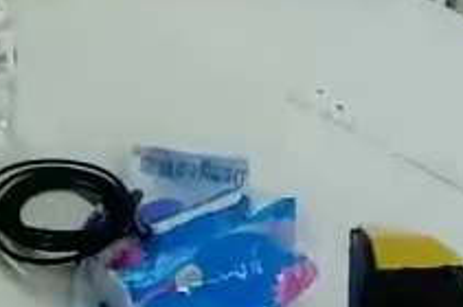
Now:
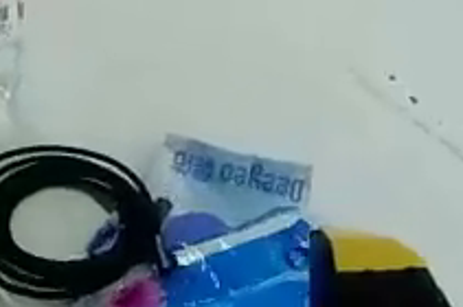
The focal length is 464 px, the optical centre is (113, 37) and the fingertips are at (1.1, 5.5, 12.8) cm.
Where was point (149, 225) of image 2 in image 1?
[127, 209]
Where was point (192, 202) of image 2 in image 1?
[157, 192]
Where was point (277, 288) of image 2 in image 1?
[227, 237]
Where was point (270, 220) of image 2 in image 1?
[219, 199]
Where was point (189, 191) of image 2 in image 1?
[155, 184]
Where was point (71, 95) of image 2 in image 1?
[57, 120]
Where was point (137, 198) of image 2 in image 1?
[117, 191]
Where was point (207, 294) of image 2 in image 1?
[176, 251]
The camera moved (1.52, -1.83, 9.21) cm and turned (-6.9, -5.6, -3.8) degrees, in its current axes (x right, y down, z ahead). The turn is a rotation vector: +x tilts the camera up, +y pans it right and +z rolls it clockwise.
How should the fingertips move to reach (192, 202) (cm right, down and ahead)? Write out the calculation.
Match in image 1: (157, 192)
Lens distortion: significant, but it mostly cancels in the depth
Without the rotation = (157, 192) rotated by (6.9, 5.6, 3.8) degrees = (193, 138)
Shift in y = 138 - 202 = -64 px
Pixels from centre = 138 - 37 = 101 px
Depth = (focal length · move down - pixels from centre · move ahead) / shift = (464 · (-1.83) - 101 · 9.21) / (-64) = (-849.12 - 930.21) / (-64) = -1779.33 / (-64) = 27.8 cm
Right of the camera ≈ 5.0 cm
Down from the camera ≈ 10.5 cm
From the fingertips = (right, down, depth) - fingertips = (5.0, 10.5, 27.8) - (1.1, 5.5, 12.8) = (3.9, 5.0, 15.0) cm
If I closed now, would that point be between the fingertips? no
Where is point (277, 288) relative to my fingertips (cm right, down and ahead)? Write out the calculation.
Match in image 1: (227, 237)
Lens distortion: too large to triangulate
Depth ≈ 18.4 cm
Right of the camera ≈ 7.7 cm
Down from the camera ≈ 11.8 cm
From the fingertips = (right, down, depth) - fingertips = (7.7, 11.8, 18.4) - (1.1, 5.5, 12.8) = (6.6, 6.3, 5.6) cm
If I closed now, would that point be between the fingertips? no
